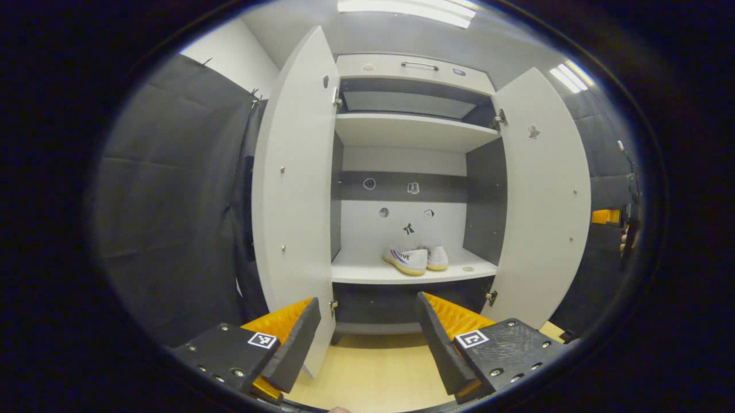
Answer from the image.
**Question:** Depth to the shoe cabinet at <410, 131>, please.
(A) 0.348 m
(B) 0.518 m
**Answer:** B

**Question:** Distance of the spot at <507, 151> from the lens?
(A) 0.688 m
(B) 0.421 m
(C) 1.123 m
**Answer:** B

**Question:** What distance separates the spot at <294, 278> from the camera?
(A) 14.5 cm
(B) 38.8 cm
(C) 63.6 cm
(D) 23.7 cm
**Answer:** D

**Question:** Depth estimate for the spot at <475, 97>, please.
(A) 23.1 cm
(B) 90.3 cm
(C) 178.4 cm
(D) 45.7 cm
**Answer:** D

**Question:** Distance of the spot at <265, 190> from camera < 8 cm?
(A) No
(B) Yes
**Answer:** A

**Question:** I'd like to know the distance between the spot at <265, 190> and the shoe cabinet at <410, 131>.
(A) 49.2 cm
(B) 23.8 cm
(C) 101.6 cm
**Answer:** A

